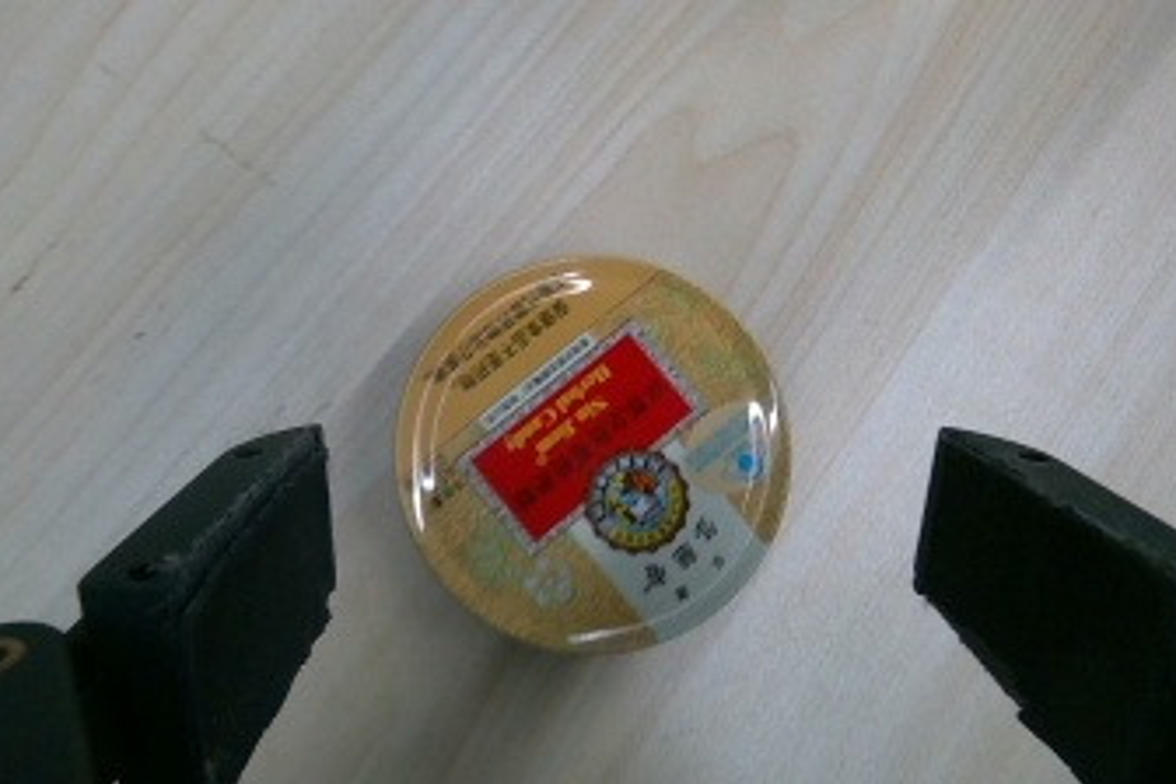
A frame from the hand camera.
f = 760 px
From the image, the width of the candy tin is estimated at 0.07 metres.
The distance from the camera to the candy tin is 0.13 metres.
